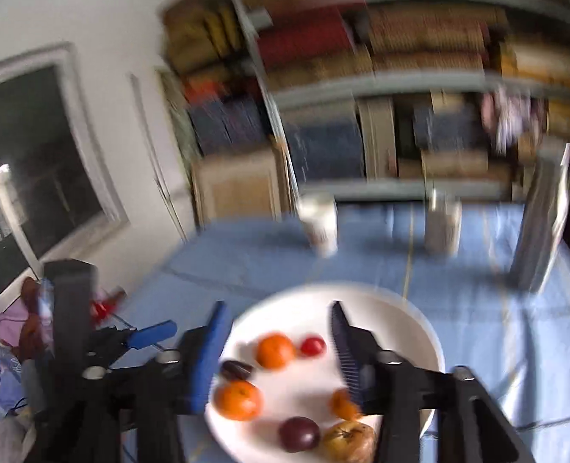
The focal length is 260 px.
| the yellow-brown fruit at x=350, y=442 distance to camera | 153 millimetres. |
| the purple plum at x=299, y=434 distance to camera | 173 millimetres. |
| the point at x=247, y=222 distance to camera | 689 millimetres. |
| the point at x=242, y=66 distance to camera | 1495 millimetres. |
